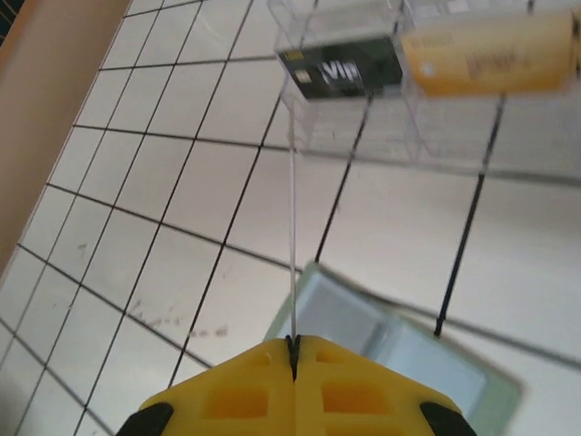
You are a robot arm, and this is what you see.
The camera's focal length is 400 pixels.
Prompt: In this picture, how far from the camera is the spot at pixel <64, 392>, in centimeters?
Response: Close to 42.0 centimeters.

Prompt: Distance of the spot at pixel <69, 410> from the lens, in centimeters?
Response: It's 40.7 centimeters away.

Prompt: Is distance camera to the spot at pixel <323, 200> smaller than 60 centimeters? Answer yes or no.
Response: Yes

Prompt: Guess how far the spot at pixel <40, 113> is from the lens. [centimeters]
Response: About 62.4 centimeters.

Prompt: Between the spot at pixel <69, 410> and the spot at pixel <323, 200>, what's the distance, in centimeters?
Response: My estimate is 34.4 centimeters.

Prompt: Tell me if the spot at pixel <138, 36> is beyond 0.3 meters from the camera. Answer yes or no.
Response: Yes

